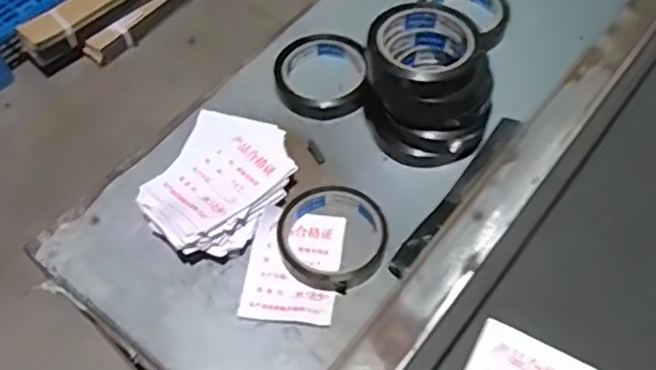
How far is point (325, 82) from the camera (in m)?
0.670
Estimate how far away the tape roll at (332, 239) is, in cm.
56.9
